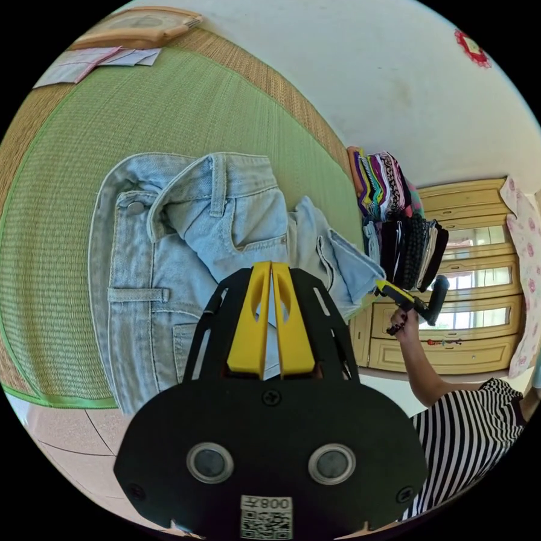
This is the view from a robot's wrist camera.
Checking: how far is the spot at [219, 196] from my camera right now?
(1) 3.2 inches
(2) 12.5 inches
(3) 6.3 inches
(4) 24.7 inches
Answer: (3) 6.3 inches
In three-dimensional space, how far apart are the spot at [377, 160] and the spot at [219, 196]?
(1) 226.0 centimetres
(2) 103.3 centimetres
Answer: (2) 103.3 centimetres
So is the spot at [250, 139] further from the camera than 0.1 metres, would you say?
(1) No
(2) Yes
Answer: (2) Yes
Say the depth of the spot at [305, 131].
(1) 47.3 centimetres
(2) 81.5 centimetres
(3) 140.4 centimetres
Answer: (1) 47.3 centimetres
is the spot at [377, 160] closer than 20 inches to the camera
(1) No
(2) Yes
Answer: (1) No
